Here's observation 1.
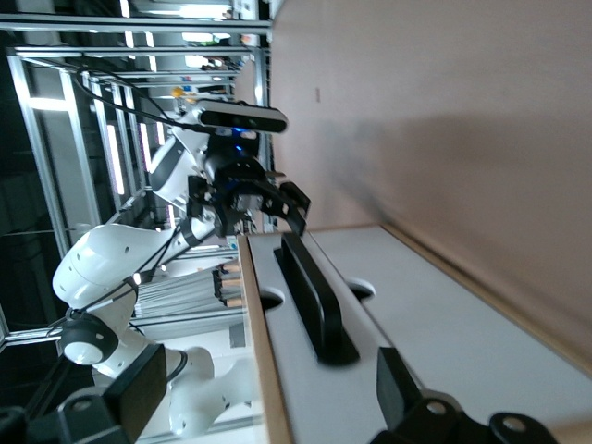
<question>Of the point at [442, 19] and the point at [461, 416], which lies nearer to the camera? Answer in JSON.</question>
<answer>{"estimate": "point at [461, 416]"}</answer>
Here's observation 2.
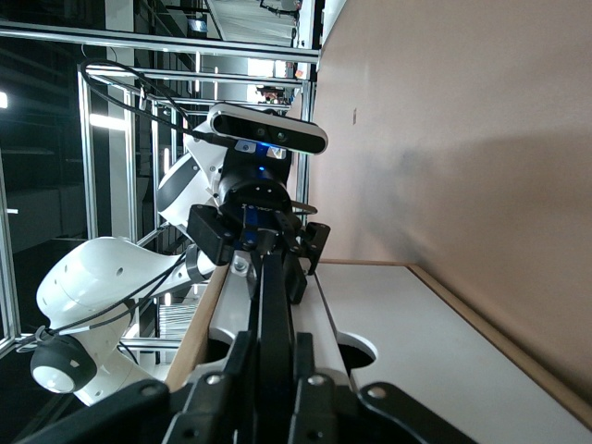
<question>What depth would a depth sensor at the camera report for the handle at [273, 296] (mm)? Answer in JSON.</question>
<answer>{"estimate_mm": 180}</answer>
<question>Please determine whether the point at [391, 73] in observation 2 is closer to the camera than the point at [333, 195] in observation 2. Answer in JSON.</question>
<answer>{"estimate": true}</answer>
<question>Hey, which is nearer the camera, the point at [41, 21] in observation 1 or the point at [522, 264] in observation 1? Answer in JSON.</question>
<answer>{"estimate": "point at [522, 264] in observation 1"}</answer>
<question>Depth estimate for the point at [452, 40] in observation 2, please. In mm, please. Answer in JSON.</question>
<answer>{"estimate_mm": 322}</answer>
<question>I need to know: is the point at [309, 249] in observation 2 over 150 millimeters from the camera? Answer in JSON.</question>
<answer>{"estimate": true}</answer>
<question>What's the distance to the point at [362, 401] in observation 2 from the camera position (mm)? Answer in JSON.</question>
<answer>{"estimate_mm": 110}</answer>
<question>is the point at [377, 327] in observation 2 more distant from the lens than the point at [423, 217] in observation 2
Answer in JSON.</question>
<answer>{"estimate": false}</answer>
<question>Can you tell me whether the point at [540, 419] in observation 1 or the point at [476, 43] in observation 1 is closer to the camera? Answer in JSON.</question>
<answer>{"estimate": "point at [540, 419] in observation 1"}</answer>
